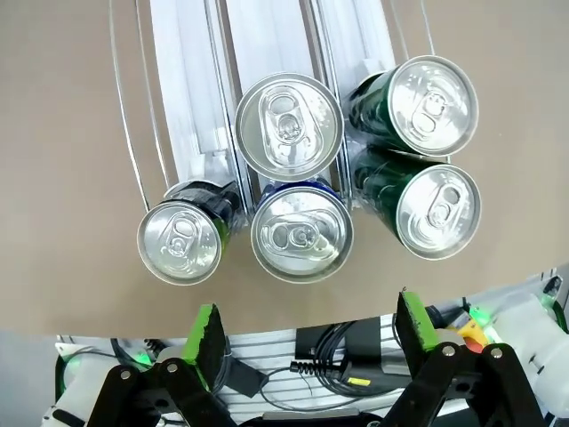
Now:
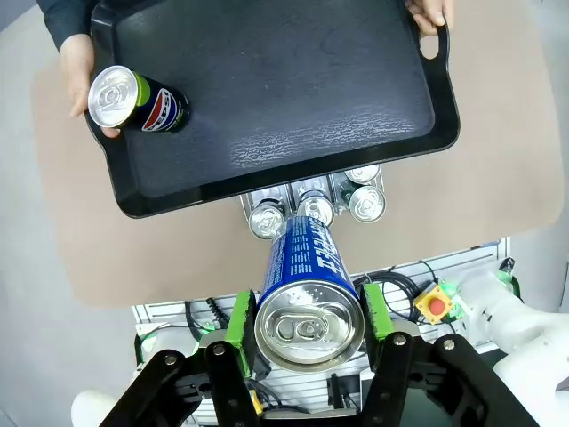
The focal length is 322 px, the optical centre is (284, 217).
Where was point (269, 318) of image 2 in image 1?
moved
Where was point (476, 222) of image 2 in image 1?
[551, 237]
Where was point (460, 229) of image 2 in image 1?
[532, 248]
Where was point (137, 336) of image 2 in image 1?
[59, 357]
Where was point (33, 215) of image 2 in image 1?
out of view
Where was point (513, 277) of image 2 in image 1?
[556, 302]
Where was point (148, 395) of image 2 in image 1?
on the gripper
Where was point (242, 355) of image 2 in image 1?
on the gripper
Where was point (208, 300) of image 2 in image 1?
hidden
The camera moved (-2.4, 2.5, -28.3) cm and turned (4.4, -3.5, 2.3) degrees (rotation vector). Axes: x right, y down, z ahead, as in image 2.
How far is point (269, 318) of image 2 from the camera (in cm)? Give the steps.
Match in image 1: it moved, so can't triangulate
Depth by eye ~ 13.1 cm
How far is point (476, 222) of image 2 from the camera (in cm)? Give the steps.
Match in image 1: (551, 237)
Lens distortion: too large to triangulate
Depth by eye ~ 57.0 cm
